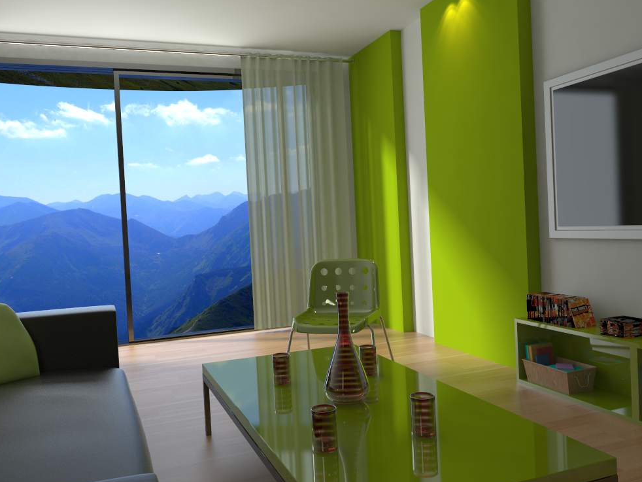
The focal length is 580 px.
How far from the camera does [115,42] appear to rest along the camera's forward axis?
196 inches

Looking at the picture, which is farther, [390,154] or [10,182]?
[10,182]

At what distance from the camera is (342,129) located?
18.6 feet

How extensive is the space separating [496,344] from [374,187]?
2.07 meters

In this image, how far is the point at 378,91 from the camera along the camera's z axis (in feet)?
17.3

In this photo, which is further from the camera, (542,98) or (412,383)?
(542,98)

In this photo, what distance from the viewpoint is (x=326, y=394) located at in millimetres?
2096

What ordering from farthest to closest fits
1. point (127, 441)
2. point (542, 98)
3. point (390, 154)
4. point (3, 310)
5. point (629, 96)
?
point (390, 154), point (542, 98), point (629, 96), point (3, 310), point (127, 441)

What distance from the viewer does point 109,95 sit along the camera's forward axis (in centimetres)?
1084

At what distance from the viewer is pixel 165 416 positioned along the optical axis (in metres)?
3.13

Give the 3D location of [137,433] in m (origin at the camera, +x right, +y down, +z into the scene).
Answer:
(-0.61, 0.64, 1.92)

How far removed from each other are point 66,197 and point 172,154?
82.2 inches

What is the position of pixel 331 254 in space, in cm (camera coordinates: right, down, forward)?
(10, 13, 569)

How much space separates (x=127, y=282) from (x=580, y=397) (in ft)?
12.3

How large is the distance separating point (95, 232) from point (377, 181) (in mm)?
7161

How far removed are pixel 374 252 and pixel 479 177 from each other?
176cm

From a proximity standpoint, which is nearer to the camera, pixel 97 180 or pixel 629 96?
pixel 629 96

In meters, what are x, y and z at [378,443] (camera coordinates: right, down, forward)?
(0.17, 0.60, 1.71)

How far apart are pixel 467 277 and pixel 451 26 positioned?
5.94 ft

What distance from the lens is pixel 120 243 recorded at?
10947 millimetres

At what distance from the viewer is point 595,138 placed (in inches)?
123

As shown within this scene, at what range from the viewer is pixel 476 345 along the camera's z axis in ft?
13.5

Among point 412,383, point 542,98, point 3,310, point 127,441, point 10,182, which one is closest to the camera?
point 127,441
